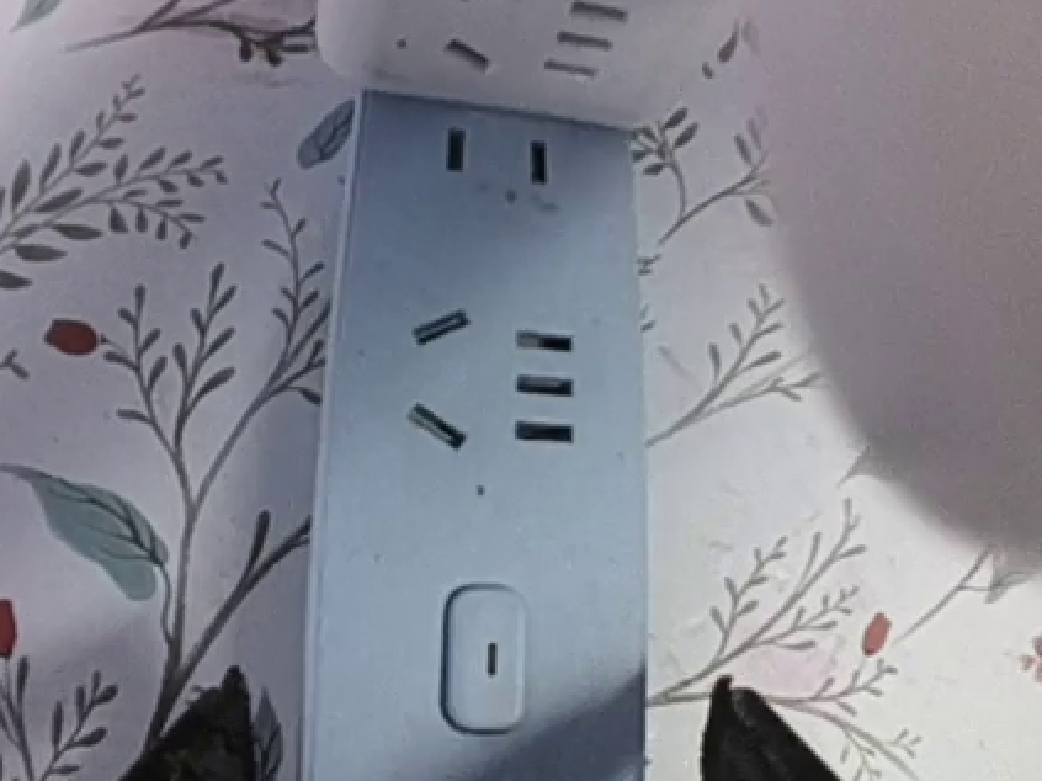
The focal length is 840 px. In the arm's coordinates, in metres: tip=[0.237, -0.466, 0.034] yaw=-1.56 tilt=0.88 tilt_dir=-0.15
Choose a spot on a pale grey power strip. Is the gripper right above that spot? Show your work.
Pale grey power strip: at (471, 762)
Where the gripper would land: (480, 732)
Gap right in the image ≈ -0.001 m
Gap up in the image ≈ -0.004 m
Image right, in the arm's axes = (cos(yaw), sin(yaw)) = (cos(-1.56), sin(-1.56)) = (0.011, -1.000)
Image up, in the arm's axes = (-sin(yaw), cos(yaw)) = (1.000, 0.011)
Move = gap right * image right + gap up * image up = -0.001 * (0.011, -1.000) + (-0.004) * (1.000, 0.011) = (-0.004, 0.001) m
Target = tip + move = (0.237, -0.466) + (-0.004, 0.001) = (0.233, -0.465) m
Length of the move = sqrt((-0.004)^2 + 0.001^2) = 0.004 m
Lined up (within 0.02 m)? 0.004 < 0.02, so yes
